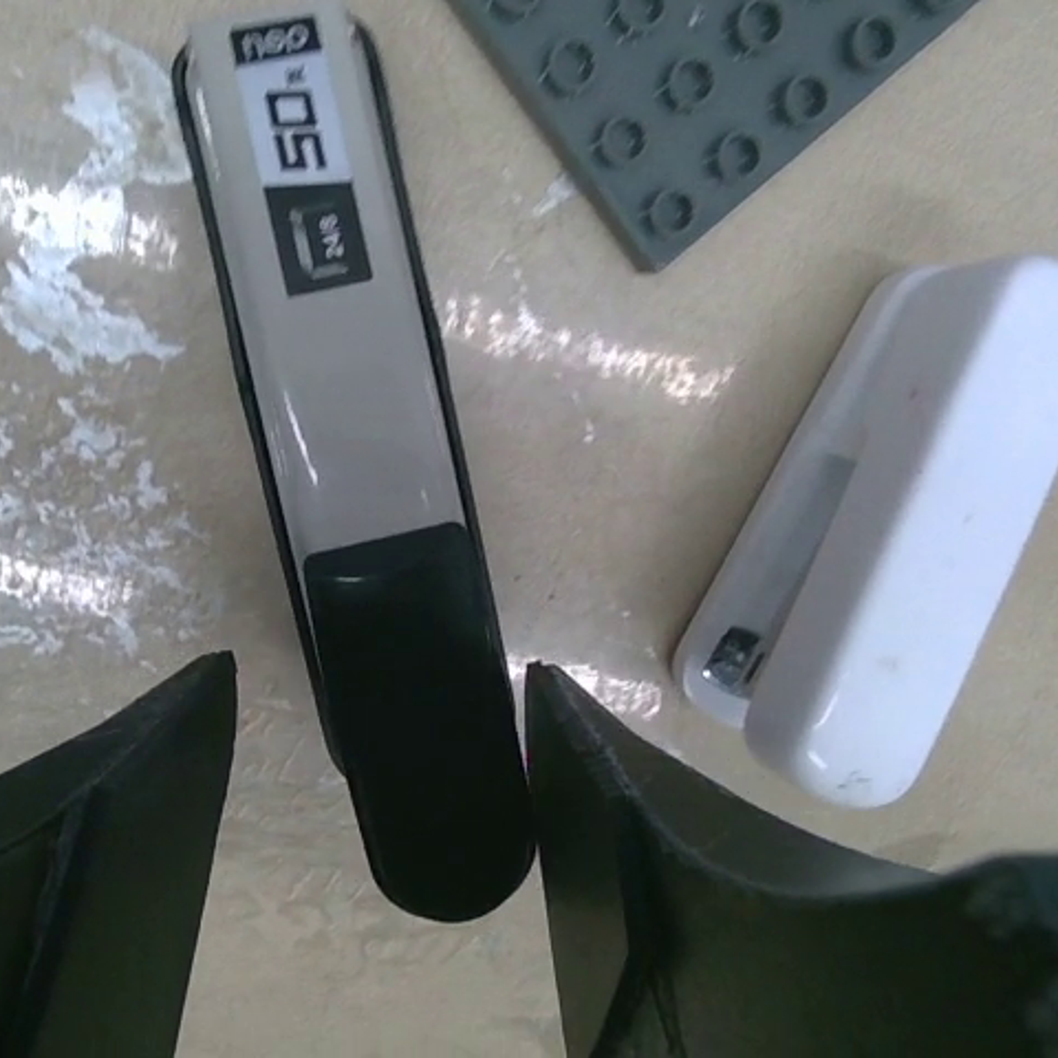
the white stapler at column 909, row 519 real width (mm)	48
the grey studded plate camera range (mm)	160
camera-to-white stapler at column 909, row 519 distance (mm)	147
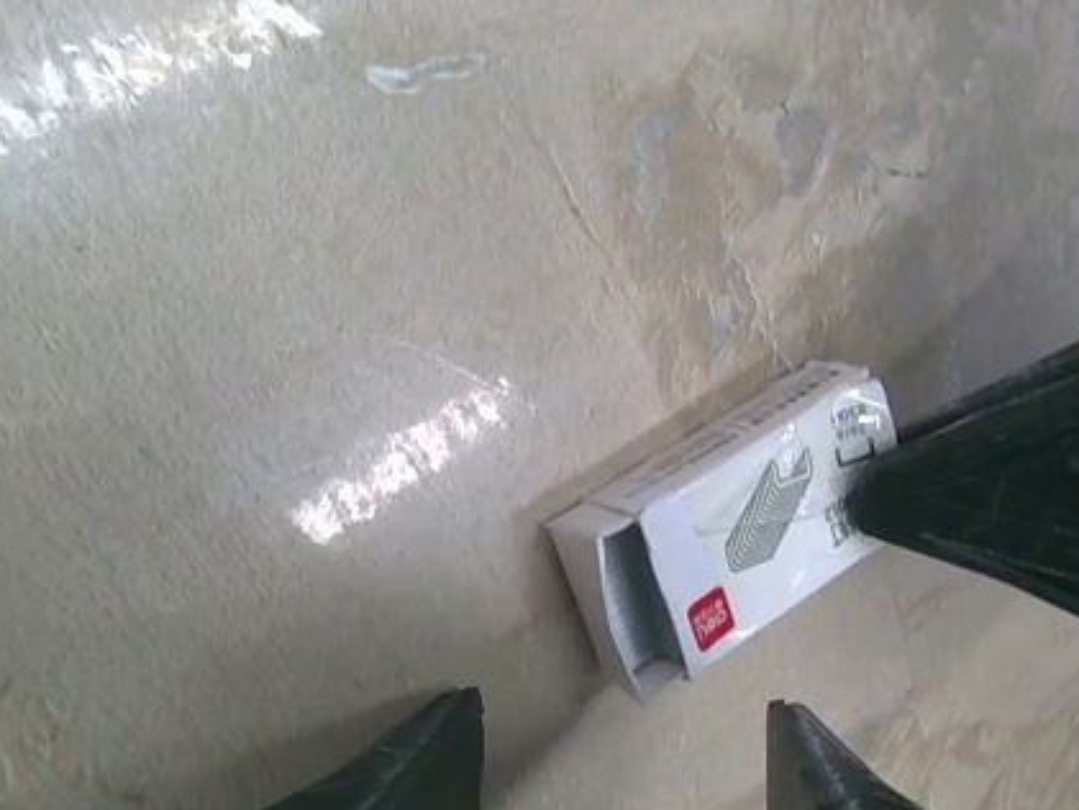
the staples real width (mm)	34
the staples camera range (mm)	158
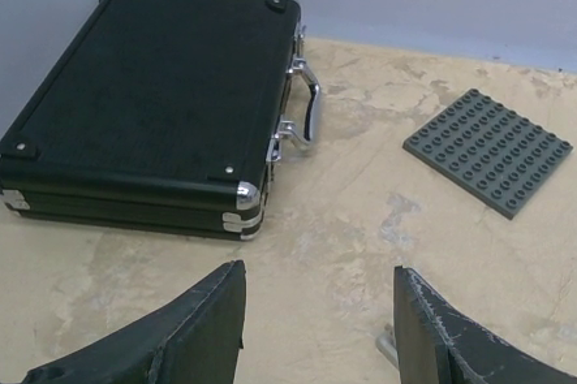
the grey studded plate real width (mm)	127
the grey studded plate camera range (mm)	505
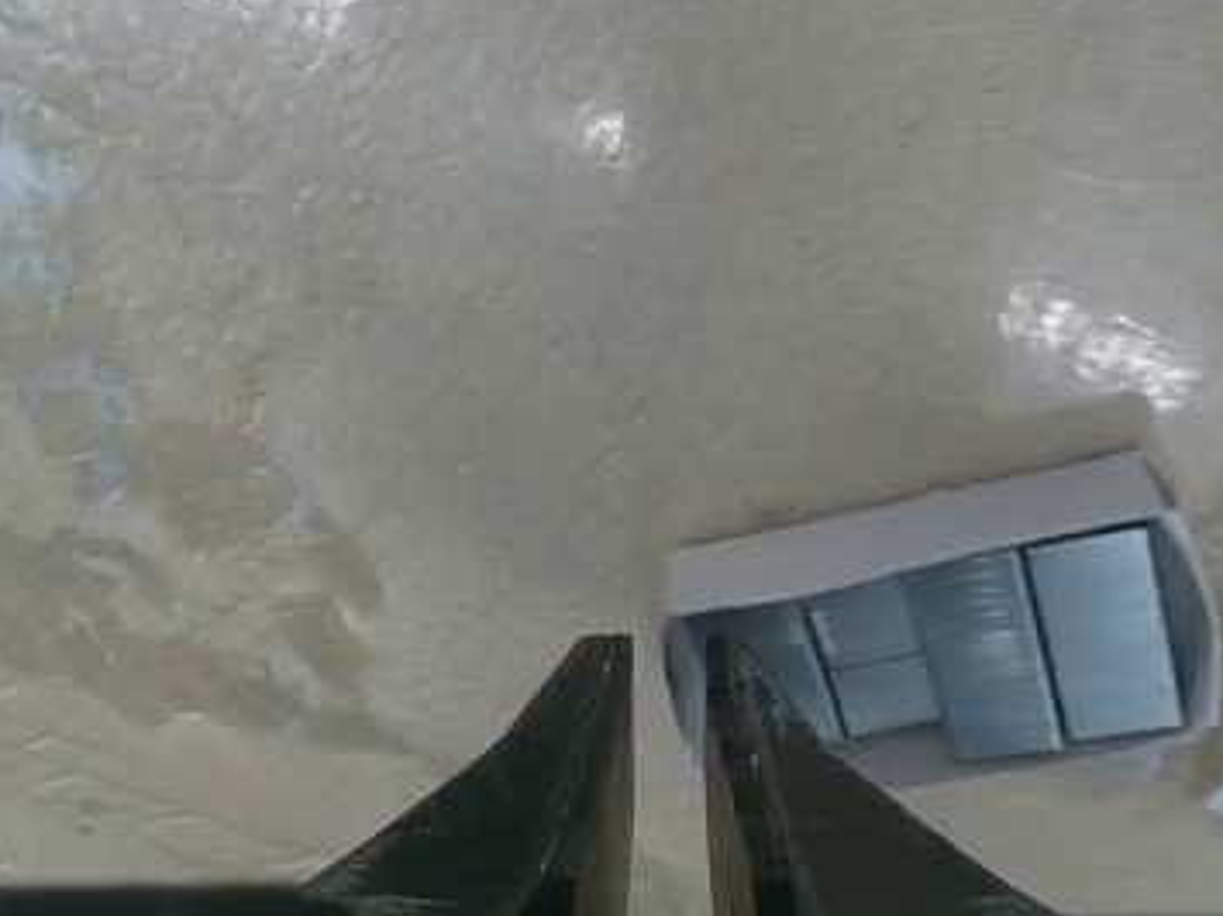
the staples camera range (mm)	154
